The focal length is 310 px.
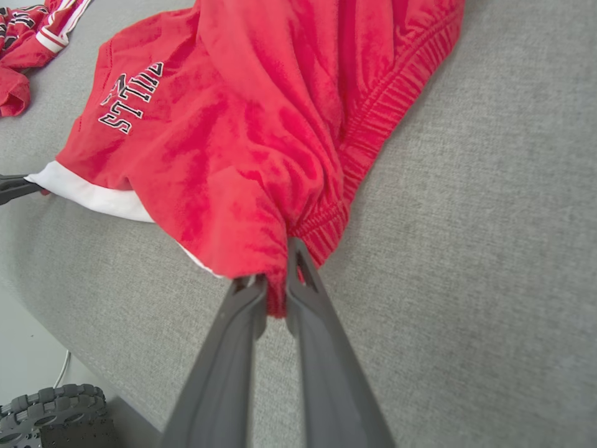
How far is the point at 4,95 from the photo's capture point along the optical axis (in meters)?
0.263

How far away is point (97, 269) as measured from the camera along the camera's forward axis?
6.98 inches

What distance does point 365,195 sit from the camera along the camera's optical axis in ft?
0.439

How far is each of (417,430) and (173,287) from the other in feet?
0.399

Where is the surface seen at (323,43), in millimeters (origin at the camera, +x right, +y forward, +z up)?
(11, 139, 82)

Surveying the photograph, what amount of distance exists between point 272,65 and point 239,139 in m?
0.037

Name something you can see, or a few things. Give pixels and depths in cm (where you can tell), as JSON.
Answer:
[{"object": "wheel", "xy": [48, 413]}, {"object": "garment", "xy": [240, 118], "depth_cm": 15.0}]

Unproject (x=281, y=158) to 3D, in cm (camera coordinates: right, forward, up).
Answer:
(-0.7, 12.7, 2.7)

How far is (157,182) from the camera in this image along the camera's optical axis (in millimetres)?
147

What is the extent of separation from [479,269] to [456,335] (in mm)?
24

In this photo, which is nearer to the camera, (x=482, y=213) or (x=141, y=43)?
(x=482, y=213)

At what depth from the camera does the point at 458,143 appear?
0.422 ft

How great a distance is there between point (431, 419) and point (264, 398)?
0.062 meters

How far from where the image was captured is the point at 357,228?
132 millimetres

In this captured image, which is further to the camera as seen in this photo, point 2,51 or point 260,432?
point 2,51

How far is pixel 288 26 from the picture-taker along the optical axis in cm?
13.9

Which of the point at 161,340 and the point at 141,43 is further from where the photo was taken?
the point at 141,43

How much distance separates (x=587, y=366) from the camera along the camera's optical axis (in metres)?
0.098
